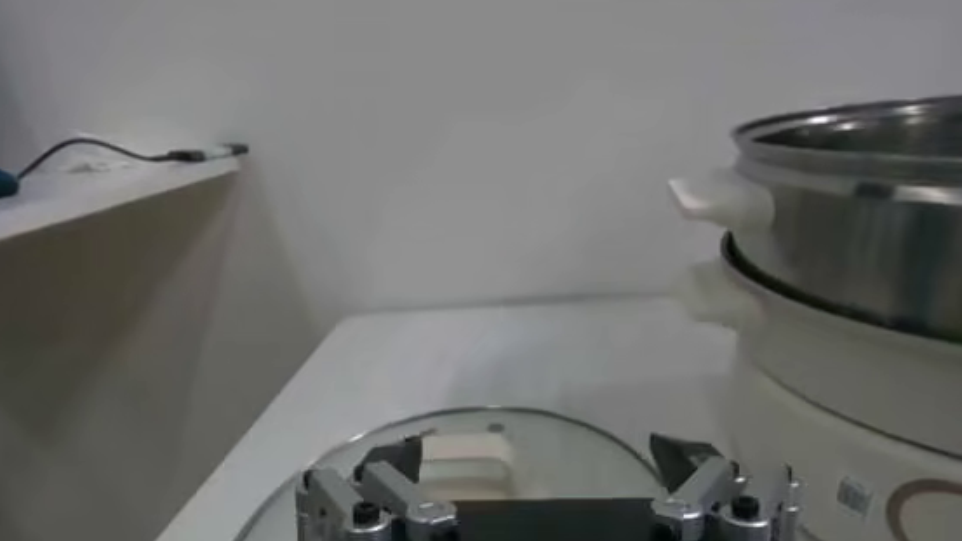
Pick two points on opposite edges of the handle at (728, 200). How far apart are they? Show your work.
True size ≈ 5.0 cm
Endpoints: (674, 200), (771, 200)
Size in pixels = 771 - 674 = 97 px
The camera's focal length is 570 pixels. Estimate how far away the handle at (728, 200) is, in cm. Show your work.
Distance from the camera = focal length × true size / size in pixels = 570 × 5.0 / 97 = 29.4 cm
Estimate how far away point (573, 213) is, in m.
0.672
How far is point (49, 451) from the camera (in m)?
0.870
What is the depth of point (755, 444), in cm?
35.9
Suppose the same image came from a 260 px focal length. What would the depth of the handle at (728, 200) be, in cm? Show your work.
Distance from the camera = focal length × true size / size in pixels = 260 × 5.0 / 97 = 13.4 cm
